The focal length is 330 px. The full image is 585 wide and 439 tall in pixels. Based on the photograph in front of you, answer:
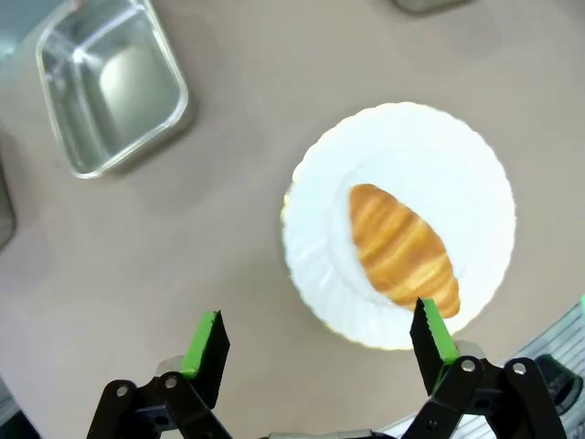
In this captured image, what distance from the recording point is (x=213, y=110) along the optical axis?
29.0cm

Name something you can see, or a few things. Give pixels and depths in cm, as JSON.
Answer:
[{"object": "bread", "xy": [402, 249], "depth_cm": 25.5}, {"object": "white plate", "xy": [476, 183], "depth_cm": 27.9}]

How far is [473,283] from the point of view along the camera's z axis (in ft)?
0.939

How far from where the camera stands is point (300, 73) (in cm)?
28.5

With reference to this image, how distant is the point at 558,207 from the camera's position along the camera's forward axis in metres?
0.288

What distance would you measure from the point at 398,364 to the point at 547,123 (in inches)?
12.28

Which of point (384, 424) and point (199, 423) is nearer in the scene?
point (199, 423)

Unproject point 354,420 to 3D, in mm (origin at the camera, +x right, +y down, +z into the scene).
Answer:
(68, 215, 317)

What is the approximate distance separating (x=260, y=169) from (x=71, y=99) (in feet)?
0.717

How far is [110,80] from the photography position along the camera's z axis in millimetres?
286

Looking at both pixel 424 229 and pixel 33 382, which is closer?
pixel 424 229

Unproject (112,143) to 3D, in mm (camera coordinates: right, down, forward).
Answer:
(-180, -81, 292)

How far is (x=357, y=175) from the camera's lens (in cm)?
28.4

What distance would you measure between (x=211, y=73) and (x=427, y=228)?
240mm

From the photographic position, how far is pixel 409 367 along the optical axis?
1.014 ft

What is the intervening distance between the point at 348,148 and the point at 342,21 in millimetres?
132

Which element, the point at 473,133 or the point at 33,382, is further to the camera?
the point at 33,382

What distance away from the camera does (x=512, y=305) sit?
11.82 inches
